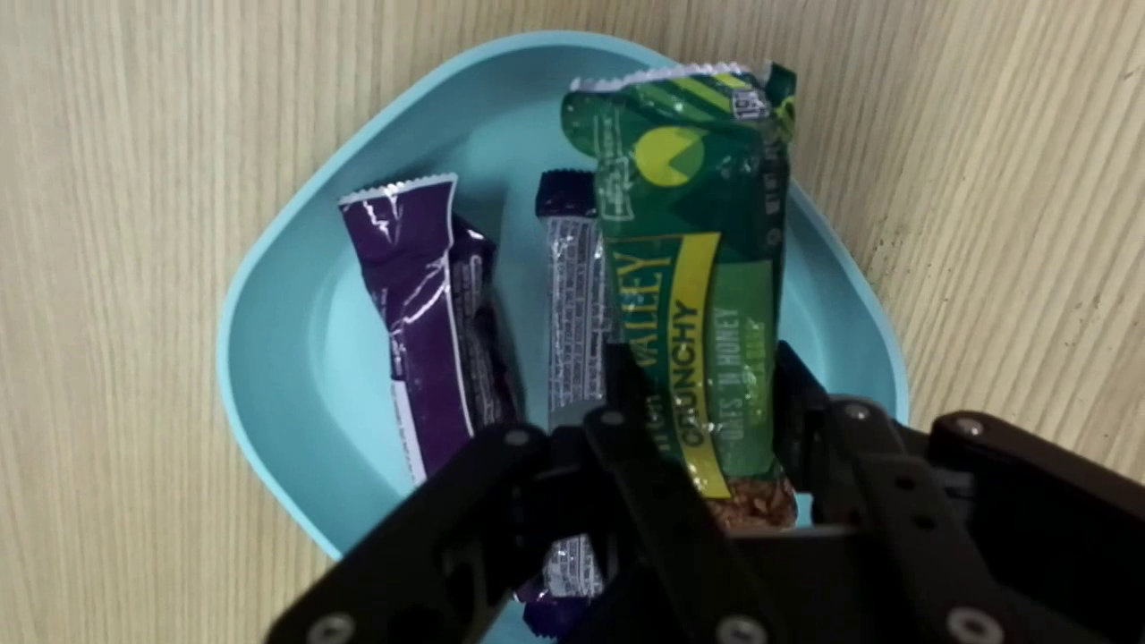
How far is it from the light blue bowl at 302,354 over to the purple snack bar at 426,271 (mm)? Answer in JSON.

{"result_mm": 72}

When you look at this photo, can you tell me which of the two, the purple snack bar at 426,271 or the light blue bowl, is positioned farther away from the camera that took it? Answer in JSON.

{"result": "light blue bowl"}

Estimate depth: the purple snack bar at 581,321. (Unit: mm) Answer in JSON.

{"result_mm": 196}

